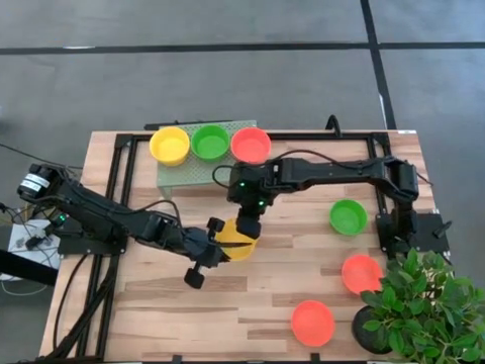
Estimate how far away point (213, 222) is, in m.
0.847
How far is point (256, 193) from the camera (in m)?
0.810
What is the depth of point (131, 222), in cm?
71.7
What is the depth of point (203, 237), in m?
0.733
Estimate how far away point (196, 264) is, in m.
0.835
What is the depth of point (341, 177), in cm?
69.3
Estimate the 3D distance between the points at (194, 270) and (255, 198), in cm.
24.4
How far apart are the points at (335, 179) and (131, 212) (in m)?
0.460
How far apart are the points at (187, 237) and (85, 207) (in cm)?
22.0
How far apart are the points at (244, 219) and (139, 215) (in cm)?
24.6
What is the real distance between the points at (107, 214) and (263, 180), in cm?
35.2
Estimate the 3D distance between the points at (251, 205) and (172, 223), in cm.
20.5
